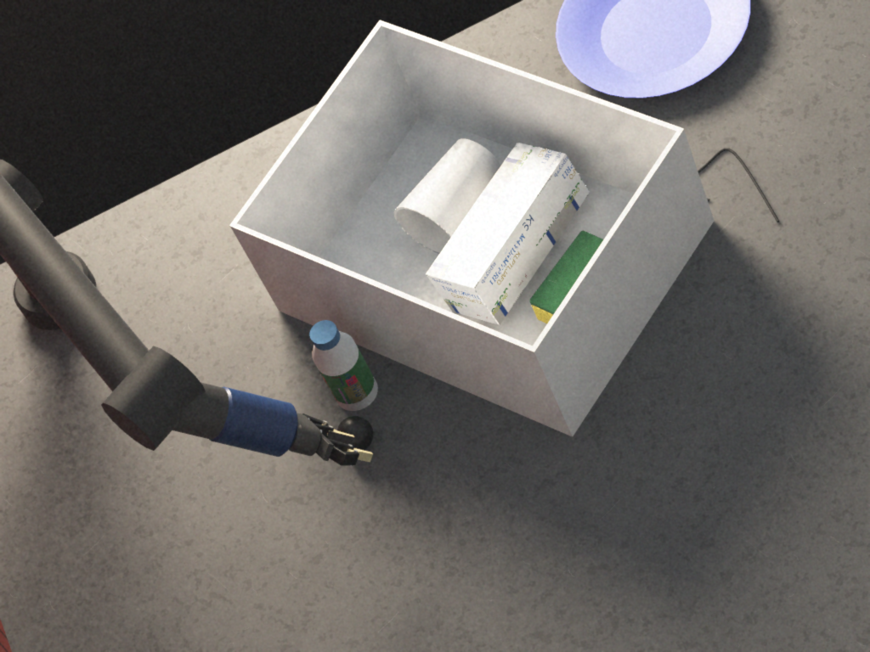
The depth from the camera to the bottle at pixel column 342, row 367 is 3.0 metres.
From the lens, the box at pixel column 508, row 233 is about 3.1 metres away.
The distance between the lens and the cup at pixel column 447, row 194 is 3.1 metres.
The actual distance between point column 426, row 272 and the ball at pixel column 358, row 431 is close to 0.2 metres.
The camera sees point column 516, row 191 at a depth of 3.1 metres.
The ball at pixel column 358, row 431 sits 3.0 metres from the camera.
